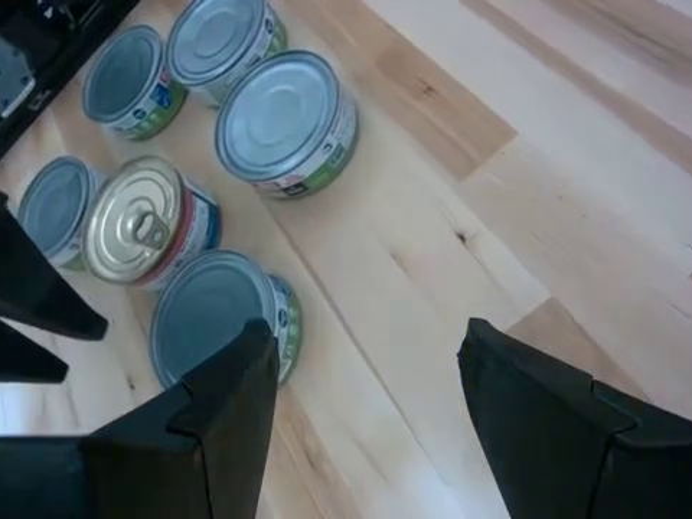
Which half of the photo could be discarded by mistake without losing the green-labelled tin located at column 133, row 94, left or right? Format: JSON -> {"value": "right"}
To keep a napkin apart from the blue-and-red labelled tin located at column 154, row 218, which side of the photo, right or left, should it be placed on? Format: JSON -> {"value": "right"}
